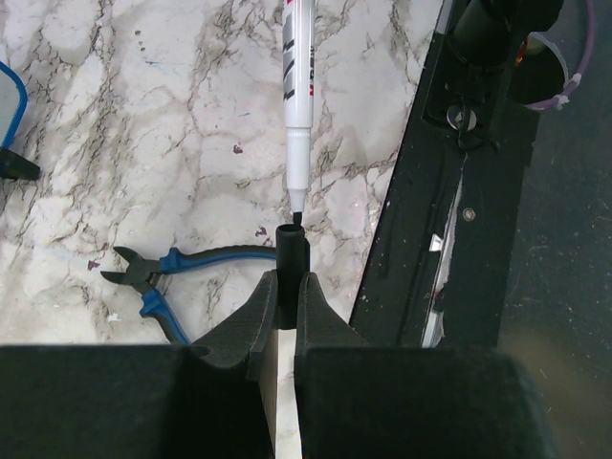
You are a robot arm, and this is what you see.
Prompt: How far does the camera sit from the surface at (336,29)?
Response: It's roughly 38.3 centimeters from the lens.

Prompt: Which is nearer in depth, the surface at (438,382) or the surface at (589,323)?
Response: The surface at (438,382) is closer.

Prompt: Please compare the surface at (439,268) and the surface at (143,290) and say which is nearer to the camera.
Response: The nearer one is the surface at (143,290).

Prompt: What's the distance to the surface at (123,219) from the camera position?
Response: Roughly 30.8 centimeters.

